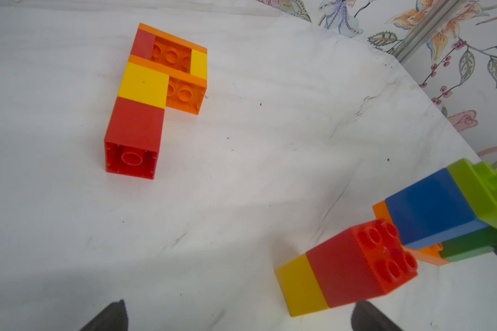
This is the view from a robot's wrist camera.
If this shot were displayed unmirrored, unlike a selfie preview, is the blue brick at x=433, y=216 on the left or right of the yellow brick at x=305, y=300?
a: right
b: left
a: right
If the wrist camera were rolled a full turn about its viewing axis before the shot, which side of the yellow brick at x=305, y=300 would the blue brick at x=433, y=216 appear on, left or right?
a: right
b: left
a: right
